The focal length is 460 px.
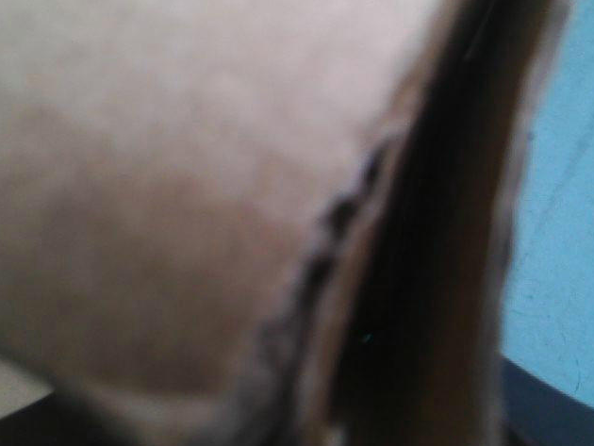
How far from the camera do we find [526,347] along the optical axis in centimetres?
19.6

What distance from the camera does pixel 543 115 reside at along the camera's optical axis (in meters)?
0.208

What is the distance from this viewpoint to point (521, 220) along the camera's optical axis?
0.666 feet

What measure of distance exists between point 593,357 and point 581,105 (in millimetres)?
108

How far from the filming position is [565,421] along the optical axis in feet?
0.222

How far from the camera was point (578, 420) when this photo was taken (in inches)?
2.68

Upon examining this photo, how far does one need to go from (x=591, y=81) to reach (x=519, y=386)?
18.3 centimetres

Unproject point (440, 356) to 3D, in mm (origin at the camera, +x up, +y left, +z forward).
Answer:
(-26, -28, 94)

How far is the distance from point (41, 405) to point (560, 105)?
22.1 centimetres

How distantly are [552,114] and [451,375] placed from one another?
16.5cm

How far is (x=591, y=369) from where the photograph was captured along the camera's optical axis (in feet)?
0.630

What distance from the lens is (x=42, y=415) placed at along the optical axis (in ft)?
0.225

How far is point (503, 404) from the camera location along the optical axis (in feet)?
0.240

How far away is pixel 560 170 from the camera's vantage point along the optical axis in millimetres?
204

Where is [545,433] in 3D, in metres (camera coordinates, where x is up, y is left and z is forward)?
(-0.028, -0.033, 0.064)

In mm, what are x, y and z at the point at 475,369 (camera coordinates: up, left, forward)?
(-26, -31, 84)

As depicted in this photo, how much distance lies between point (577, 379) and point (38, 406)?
0.197 meters
